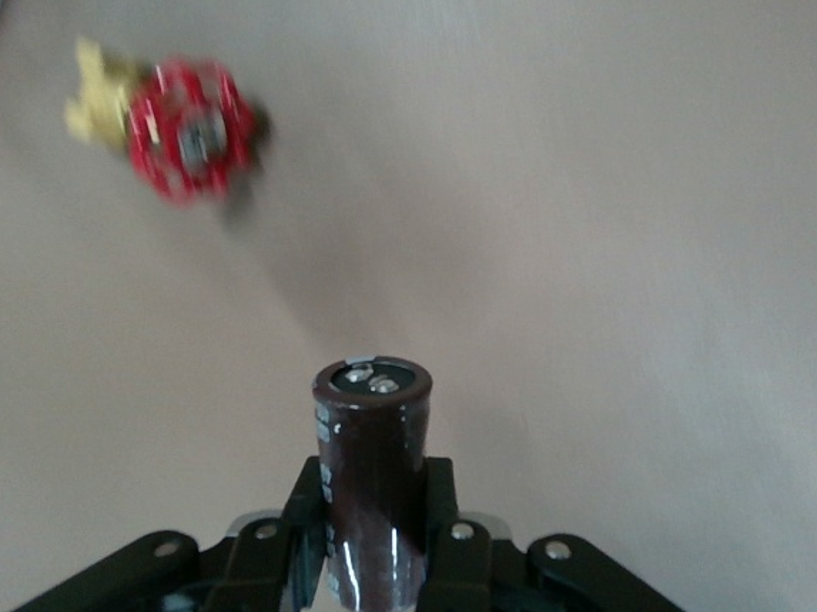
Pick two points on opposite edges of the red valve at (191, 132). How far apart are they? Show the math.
Physical span: about 4.7 cm
Opposite edges: (191, 63), (191, 200)
Span in pixels = 200 - 63 = 137 px
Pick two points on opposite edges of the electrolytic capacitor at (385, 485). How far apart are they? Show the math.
Physical span: about 2.4 cm
Opposite edges: (322, 485), (424, 485)
Span in pixels = 424 - 322 = 102 px
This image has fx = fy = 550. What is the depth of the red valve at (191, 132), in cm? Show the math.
Depth = focal length * physical span / span in pixels = 550 * 4.7 / 137 = 18.9 cm
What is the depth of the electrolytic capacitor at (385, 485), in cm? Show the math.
Depth = focal length * physical span / span in pixels = 550 * 2.4 / 102 = 12.9 cm
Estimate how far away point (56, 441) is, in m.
0.284
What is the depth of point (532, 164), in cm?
21.2
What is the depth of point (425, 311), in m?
0.232
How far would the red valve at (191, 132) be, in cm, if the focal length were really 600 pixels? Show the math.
Depth = focal length * physical span / span in pixels = 600 * 4.7 / 137 = 20.6 cm
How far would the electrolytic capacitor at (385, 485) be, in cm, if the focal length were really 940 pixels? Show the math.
Depth = focal length * physical span / span in pixels = 940 * 2.4 / 102 = 22.1 cm
